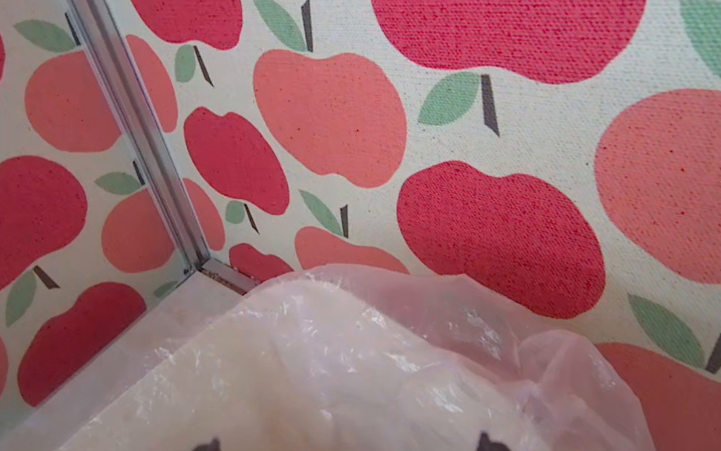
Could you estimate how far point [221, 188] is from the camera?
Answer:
0.671 m
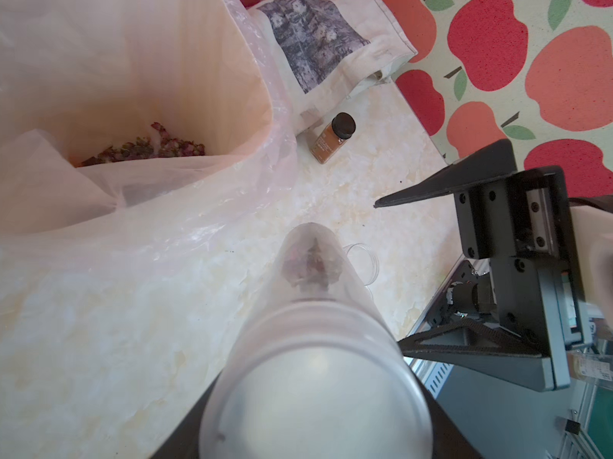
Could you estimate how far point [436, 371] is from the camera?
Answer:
0.538 m
